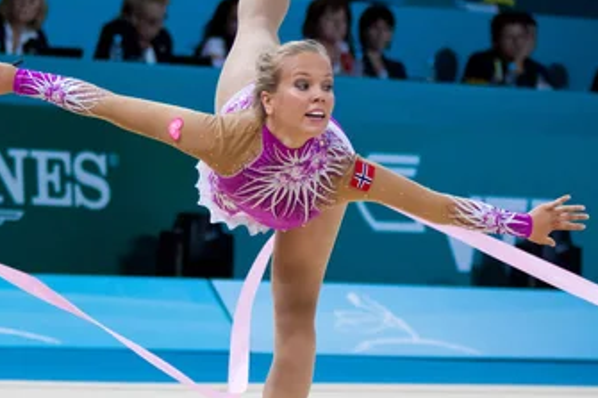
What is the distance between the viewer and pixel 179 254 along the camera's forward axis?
15.2m

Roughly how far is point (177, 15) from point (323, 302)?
172 inches

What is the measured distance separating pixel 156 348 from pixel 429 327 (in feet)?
4.73

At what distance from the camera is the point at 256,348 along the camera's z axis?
1406 centimetres

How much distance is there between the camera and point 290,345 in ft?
28.1

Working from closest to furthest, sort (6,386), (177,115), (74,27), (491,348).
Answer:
(177,115) < (6,386) < (491,348) < (74,27)

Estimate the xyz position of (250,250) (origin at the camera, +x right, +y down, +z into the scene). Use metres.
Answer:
(-0.23, 0.25, 15.55)

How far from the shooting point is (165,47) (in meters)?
16.6

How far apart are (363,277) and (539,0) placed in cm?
909

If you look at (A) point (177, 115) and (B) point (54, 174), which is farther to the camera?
(B) point (54, 174)

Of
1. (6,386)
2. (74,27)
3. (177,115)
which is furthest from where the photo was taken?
(74,27)

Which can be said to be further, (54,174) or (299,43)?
(54,174)

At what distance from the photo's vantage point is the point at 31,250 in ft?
48.9

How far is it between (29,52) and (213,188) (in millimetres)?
6874

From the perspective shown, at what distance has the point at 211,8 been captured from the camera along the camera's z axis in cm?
1869

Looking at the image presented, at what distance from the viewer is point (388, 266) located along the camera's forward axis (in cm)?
1571

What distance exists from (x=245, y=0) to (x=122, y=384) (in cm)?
285

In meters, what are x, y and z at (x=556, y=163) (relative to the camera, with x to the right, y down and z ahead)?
(1.24, -0.17, 15.91)

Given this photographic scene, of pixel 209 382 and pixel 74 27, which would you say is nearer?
pixel 209 382

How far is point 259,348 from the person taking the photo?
14080 mm

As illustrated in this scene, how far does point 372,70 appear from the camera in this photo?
688 inches

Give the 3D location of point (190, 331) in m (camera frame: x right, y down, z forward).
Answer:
(-0.47, 0.57, 14.06)

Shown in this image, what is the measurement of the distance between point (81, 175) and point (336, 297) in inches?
52.9
